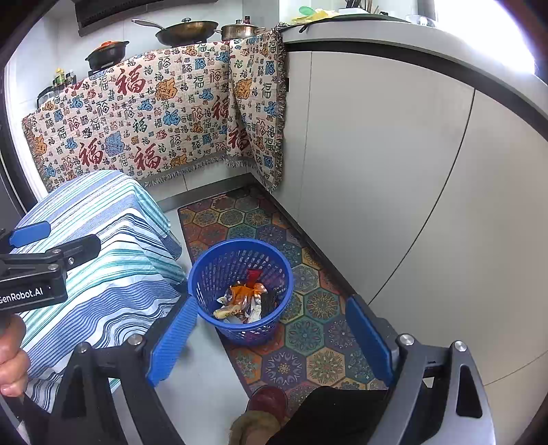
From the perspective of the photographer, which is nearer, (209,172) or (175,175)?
(175,175)

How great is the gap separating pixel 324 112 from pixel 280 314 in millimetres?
501

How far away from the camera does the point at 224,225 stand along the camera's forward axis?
95.7 cm

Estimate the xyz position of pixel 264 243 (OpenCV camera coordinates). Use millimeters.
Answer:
(-15, 21, 557)

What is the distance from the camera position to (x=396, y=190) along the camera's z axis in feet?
1.220

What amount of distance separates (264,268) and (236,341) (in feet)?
0.812

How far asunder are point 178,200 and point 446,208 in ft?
3.582

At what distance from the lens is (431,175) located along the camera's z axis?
28.9cm

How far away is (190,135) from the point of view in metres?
0.781

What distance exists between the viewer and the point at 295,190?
0.749 m

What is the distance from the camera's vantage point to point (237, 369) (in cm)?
53.9

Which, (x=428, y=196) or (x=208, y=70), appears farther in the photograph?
(x=208, y=70)

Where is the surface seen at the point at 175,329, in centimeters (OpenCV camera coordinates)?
(-4.2, 4.2, 8.0)

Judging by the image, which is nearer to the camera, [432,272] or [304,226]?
[432,272]

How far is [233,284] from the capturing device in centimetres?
66.9

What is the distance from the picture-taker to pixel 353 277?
0.618m

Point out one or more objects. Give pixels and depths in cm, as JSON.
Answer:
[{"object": "striped cloth", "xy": [102, 261], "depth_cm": 24.4}]

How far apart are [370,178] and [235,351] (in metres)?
0.612
